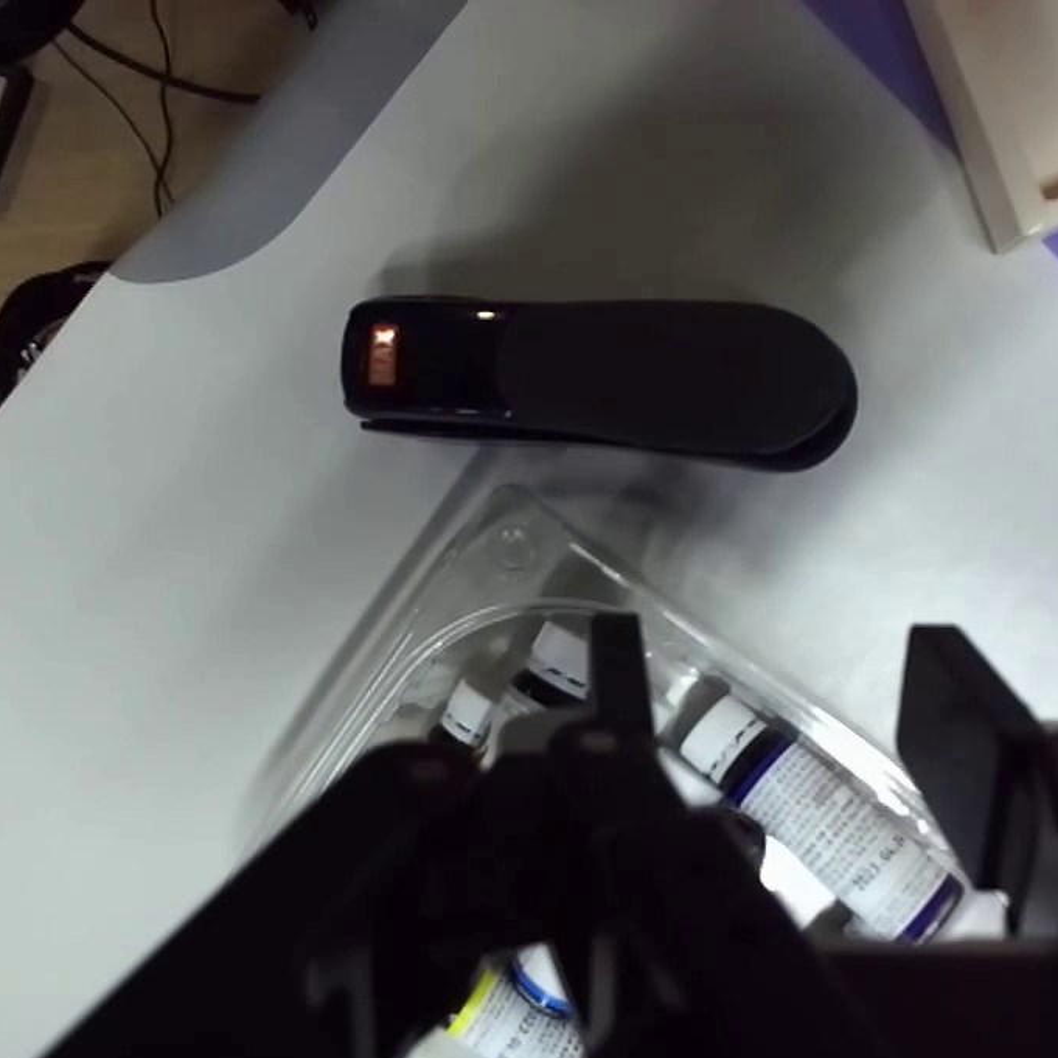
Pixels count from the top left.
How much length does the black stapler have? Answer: 12.8 centimeters.
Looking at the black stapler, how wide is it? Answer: 3.5 centimeters.
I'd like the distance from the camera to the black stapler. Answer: 26.9 centimeters.
